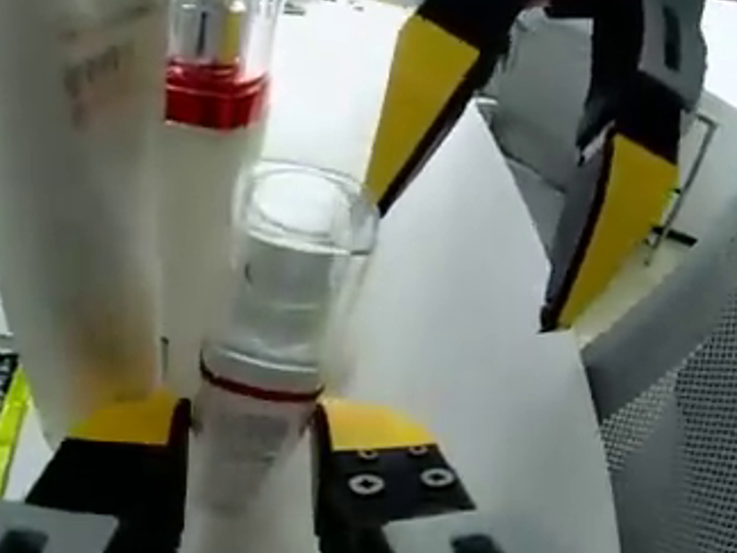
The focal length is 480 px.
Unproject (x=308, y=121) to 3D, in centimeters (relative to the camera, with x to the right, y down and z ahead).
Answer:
(-5.5, -14.7, 43.7)

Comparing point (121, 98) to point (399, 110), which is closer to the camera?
point (121, 98)

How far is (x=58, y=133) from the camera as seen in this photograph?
5.3 centimetres

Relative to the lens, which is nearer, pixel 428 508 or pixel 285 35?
pixel 428 508

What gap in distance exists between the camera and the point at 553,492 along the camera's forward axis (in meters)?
0.195

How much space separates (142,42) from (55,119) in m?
0.027

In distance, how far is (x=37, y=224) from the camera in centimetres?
5.9

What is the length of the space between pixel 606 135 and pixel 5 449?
21.1 centimetres

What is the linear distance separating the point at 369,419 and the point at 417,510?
1.29 inches

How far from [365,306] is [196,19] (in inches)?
7.24

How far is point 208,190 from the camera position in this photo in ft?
0.374

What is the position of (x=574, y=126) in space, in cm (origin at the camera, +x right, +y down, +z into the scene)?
(71.2, -45.5, 145.3)

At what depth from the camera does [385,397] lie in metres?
0.214

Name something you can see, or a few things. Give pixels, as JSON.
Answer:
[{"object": "small clear-capped bottle", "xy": [278, 301]}]

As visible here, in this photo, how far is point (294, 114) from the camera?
1.446ft

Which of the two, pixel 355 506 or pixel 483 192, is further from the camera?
pixel 483 192

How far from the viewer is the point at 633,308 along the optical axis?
0.278 m

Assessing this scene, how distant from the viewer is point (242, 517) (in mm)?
151
